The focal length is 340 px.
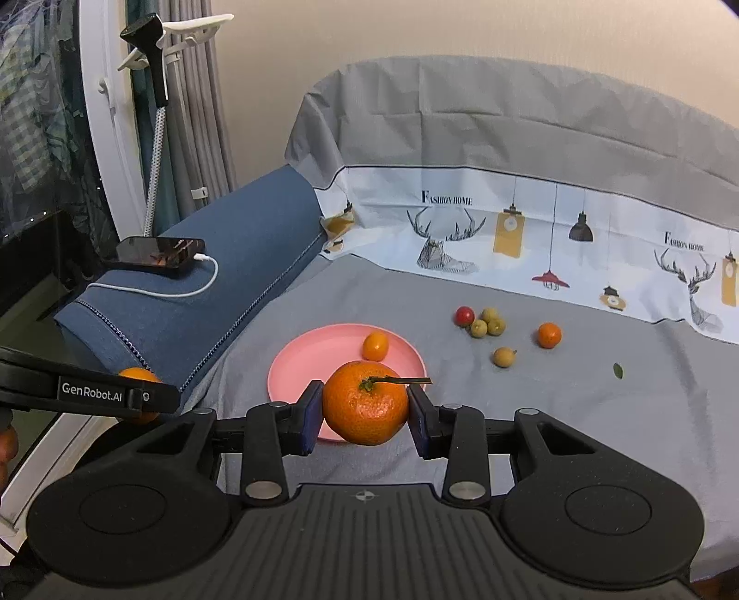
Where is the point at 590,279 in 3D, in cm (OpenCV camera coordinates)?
(45.8, -6.2, 59.9)

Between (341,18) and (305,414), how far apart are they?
3.372 feet

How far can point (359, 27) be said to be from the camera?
0.70 meters

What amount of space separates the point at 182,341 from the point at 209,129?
2.831 feet

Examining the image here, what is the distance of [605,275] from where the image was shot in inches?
23.50

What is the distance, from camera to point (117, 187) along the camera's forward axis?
88.6 cm

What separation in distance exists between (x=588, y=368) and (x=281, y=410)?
19.22 inches

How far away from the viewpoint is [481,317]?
0.53 meters

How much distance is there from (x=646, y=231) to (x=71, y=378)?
2.954 feet

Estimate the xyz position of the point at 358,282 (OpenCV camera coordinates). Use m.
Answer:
(-0.015, -0.050, 0.627)

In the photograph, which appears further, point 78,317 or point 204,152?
point 204,152

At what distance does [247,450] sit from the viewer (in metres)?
0.07

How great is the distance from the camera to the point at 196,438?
75mm

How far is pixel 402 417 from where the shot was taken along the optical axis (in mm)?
125

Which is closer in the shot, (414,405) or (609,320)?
(414,405)

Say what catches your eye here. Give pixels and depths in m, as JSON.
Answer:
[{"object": "stemmed tangerine", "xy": [365, 402], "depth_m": 0.123}, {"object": "clamp", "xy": [159, 77], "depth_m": 0.585}, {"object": "plate", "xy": [305, 356], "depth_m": 0.471}]

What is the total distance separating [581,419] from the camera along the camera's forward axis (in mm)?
361
